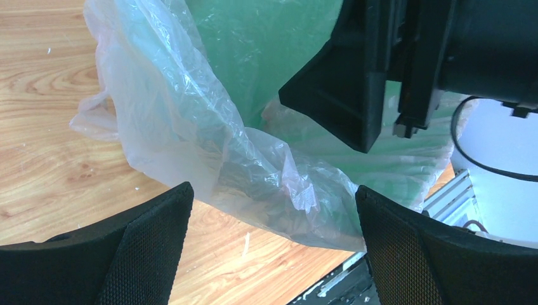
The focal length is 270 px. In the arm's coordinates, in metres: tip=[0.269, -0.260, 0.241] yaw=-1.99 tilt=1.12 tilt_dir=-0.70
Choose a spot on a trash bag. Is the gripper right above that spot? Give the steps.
Trash bag: at (198, 58)
Where the gripper would land: (272, 189)
Offset right in the picture ≈ -0.049 m
Offset up in the picture ≈ 0.051 m
Picture right, in the arm's axes = (cos(yaw), sin(yaw)) = (cos(-1.99), sin(-1.99)) = (-0.407, -0.913)
Picture up, in the arm's axes = (-sin(yaw), cos(yaw)) = (0.913, -0.407)
Move = offset right × picture right + offset up × picture up = -0.049 × (-0.407, -0.913) + 0.051 × (0.913, -0.407) = (0.067, 0.024) m
Goal = tip + move = (0.269, -0.260) + (0.067, 0.024) = (0.336, -0.236) m
Distance to move = √(0.067² + 0.024²) = 0.071 m
Lined up (within 0.02 m)? 0.071 ≥ 0.02, so no
